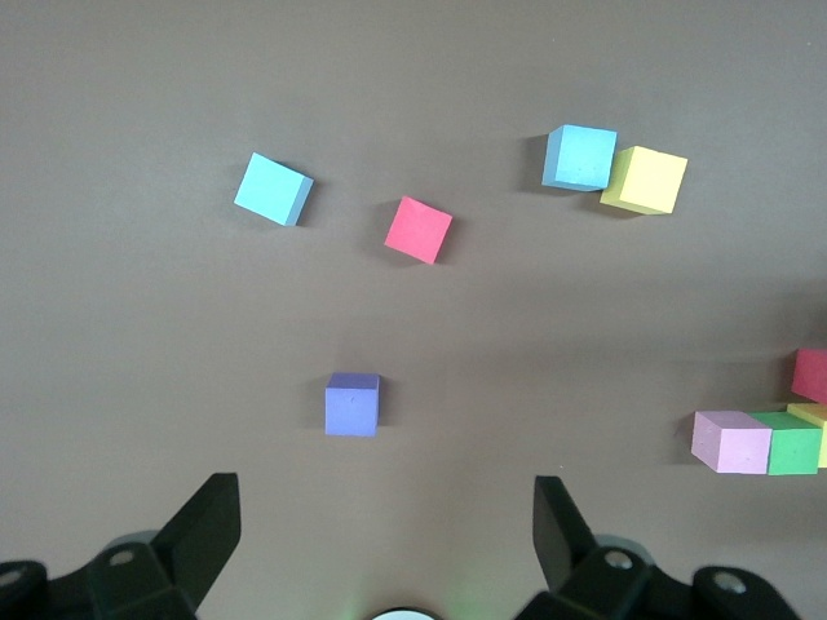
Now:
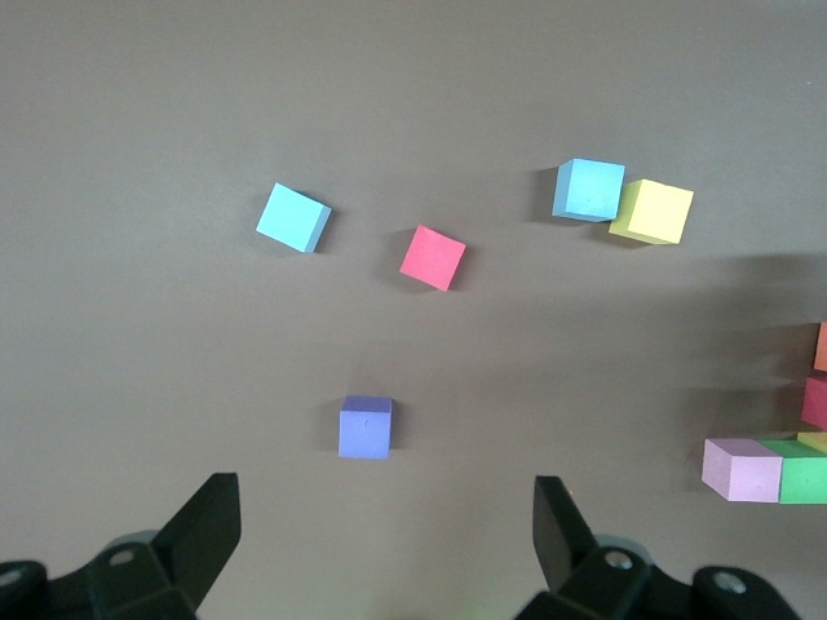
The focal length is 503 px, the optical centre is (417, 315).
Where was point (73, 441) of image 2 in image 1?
[53, 422]
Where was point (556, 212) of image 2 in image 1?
[546, 181]
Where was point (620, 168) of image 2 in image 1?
[612, 135]
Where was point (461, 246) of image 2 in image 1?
[448, 217]
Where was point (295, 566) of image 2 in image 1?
[284, 544]
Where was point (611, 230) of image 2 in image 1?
[603, 200]
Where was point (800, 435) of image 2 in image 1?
[790, 407]
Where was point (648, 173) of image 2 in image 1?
[641, 140]
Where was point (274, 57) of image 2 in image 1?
[249, 18]
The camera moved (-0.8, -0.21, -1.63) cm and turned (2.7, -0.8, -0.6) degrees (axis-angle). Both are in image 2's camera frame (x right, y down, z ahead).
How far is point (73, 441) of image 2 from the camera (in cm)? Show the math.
Same point in image 1: (53, 422)
Lens distortion: small
With the camera's turn undone = (53, 422) rotated by (-2.7, 0.8, 0.6) degrees = (58, 442)
Parallax in x = 58 - 73 = -15 px
Pixels from centre = 58 - 417 = -359 px
Depth = (focal length * move right - pixels from centre * move ahead) / parallax = (503 * (-0.8) - (-359) * (-1.63)) / (-15) = (-402.4 - 585.17) / (-15) = -987.57 / (-15) = 65.8 cm
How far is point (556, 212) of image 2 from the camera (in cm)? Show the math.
Same point in image 1: (546, 181)
Lens distortion: small
With the camera's turn undone = (546, 181) rotated by (-2.7, 0.8, 0.6) degrees = (553, 207)
Parallax in y = 207 - 212 = -5 px, too small to triangulate
Depth ≈ 60.6 cm
